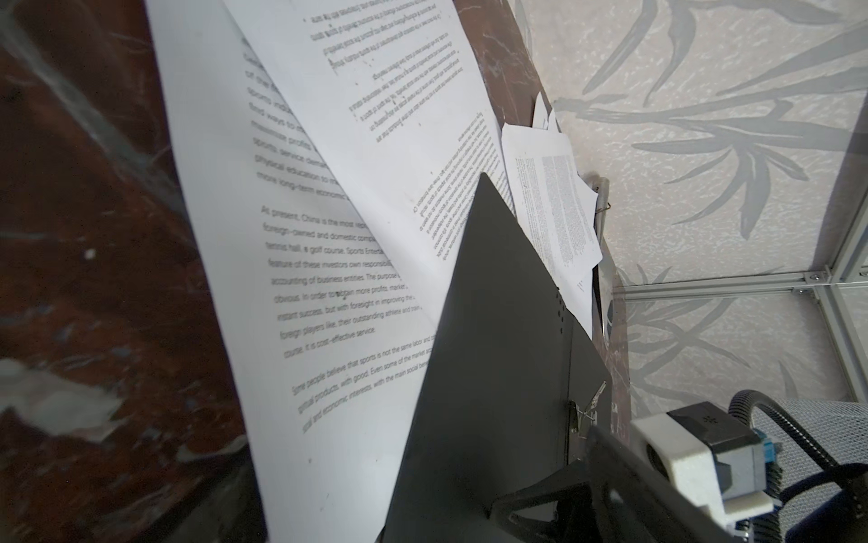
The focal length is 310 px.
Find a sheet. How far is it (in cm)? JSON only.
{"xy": [327, 331], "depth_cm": 13.6}
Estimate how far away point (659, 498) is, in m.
0.06
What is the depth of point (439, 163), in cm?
21.7
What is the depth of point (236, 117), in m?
0.12
